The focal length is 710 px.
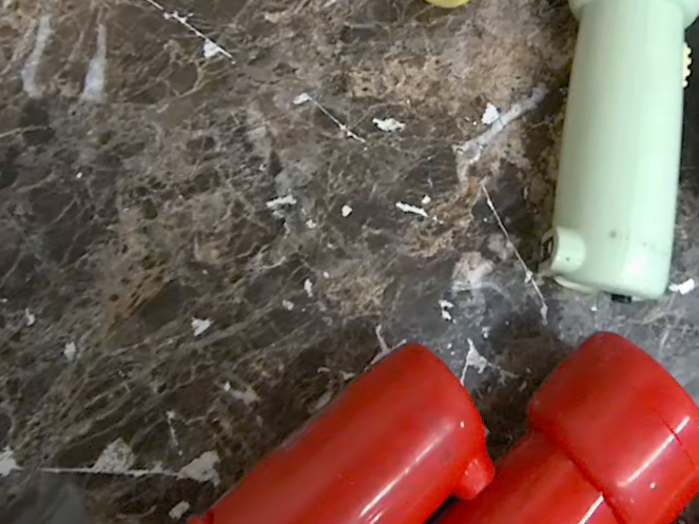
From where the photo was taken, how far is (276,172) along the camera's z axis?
0.220m

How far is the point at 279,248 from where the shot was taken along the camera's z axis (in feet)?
0.716

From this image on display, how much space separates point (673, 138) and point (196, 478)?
0.164m

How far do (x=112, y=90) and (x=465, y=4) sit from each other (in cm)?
11.8

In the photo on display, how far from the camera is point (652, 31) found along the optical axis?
206 mm

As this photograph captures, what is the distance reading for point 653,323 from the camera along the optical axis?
0.235 m

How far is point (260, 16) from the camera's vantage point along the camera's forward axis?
224 millimetres

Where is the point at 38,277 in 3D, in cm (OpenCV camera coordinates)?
(-8.3, 0.2, 20.8)

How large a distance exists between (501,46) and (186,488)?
15.9 centimetres

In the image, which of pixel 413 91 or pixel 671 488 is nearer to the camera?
pixel 671 488

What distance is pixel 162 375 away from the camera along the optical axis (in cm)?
21.1

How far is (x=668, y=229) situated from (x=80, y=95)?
178 millimetres

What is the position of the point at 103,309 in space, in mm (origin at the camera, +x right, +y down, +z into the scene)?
(-66, 10, 210)

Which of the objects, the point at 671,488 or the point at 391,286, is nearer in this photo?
the point at 671,488

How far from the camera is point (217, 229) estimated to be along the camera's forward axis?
21.6 cm

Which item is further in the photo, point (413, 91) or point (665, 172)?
point (413, 91)

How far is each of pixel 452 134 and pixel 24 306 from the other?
0.132m

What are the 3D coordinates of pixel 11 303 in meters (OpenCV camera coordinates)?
(-0.089, 0.008, 0.207)

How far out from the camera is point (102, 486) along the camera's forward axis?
20.7 centimetres

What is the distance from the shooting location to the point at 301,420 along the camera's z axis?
0.215 metres
